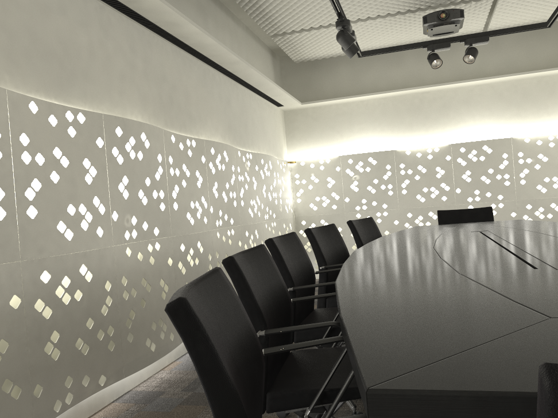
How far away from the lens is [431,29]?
424 centimetres

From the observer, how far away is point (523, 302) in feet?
3.29

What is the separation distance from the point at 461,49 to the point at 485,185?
4.95ft

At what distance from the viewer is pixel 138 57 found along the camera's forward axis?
2.97 metres

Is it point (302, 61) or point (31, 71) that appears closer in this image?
point (31, 71)

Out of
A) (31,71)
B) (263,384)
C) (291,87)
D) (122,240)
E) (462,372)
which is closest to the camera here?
(462,372)

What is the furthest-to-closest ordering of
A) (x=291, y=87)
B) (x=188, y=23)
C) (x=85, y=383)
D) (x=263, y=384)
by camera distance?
(x=291, y=87) → (x=188, y=23) → (x=85, y=383) → (x=263, y=384)

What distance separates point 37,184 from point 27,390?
2.66ft

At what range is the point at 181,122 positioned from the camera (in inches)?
136

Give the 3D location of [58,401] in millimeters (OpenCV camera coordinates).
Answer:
(-926, 807, 2137)

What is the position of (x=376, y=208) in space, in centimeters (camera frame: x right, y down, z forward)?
(109, -1, 568)

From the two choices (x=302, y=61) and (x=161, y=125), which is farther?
(x=302, y=61)

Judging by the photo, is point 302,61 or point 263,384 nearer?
point 263,384

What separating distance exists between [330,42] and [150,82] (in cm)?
258

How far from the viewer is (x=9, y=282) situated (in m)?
1.87

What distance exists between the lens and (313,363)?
1.60m

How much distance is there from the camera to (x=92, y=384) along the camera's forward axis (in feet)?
7.51

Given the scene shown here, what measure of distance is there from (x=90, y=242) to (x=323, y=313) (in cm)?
110

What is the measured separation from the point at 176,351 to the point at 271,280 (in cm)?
166

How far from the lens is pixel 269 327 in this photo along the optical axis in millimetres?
1516

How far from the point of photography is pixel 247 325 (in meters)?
1.15

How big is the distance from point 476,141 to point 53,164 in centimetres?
443

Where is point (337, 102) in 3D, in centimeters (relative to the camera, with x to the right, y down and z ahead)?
(67, -122, 579)
